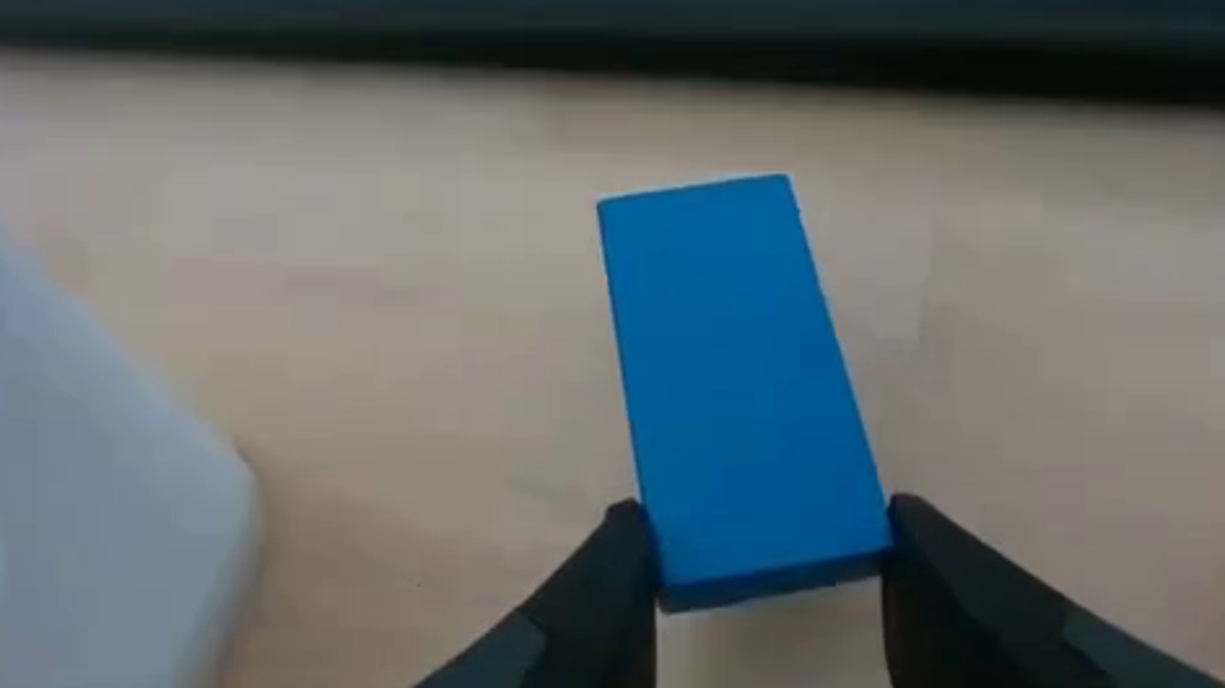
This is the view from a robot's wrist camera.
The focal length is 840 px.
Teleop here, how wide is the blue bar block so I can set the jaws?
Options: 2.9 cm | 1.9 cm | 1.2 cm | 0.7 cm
2.9 cm

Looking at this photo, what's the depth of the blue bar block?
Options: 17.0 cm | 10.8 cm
10.8 cm

